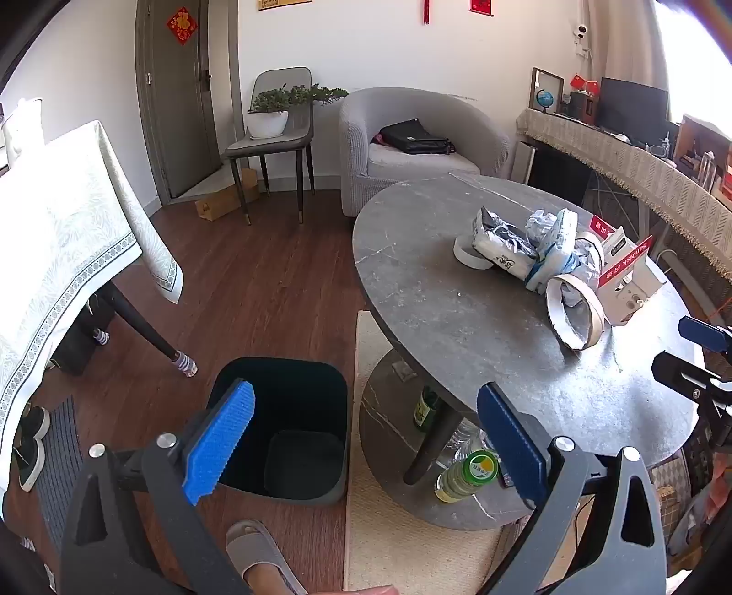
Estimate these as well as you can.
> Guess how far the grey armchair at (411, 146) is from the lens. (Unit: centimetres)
It's 108.4 cm away.
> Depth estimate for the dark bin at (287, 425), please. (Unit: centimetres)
Maybe 59.5 cm.
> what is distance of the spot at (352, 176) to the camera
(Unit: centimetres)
The depth is 103.4 cm.
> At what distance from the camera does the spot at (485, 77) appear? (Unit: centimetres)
I'd say 112.1 cm.
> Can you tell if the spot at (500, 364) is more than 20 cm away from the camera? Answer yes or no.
No.
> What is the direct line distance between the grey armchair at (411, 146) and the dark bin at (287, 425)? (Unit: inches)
I'd say 45.4 in.
